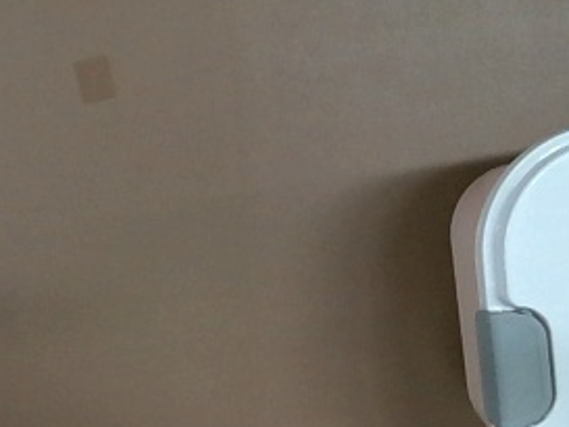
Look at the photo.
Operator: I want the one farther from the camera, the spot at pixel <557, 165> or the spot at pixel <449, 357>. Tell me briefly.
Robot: The spot at pixel <449, 357> is deeper.
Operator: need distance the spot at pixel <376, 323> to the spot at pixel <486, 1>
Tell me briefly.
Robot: ~23.2 centimeters
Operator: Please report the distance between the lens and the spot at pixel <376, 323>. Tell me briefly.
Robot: I'd estimate 58.7 centimeters.
